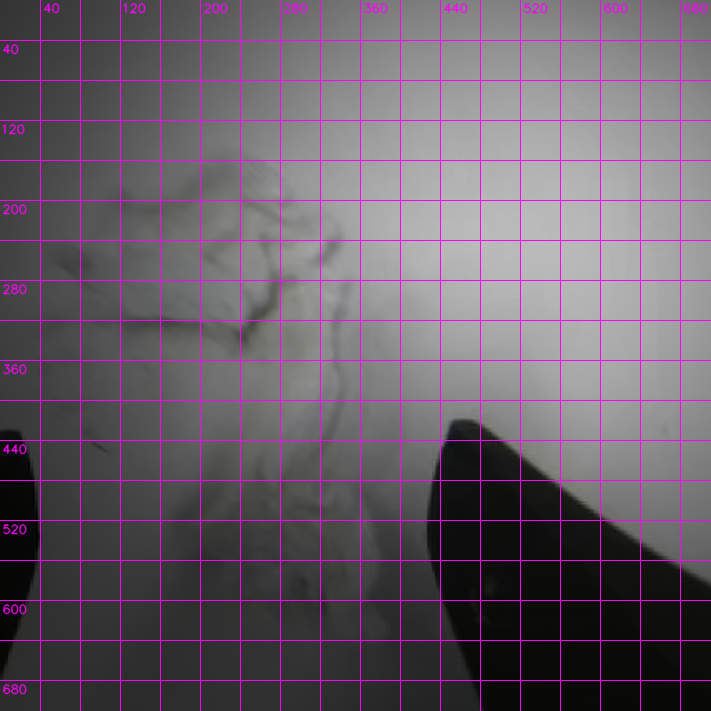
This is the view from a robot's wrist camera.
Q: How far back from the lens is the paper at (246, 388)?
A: Looks like 239 millimeters.
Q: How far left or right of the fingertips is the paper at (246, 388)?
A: 5 millimeters right.
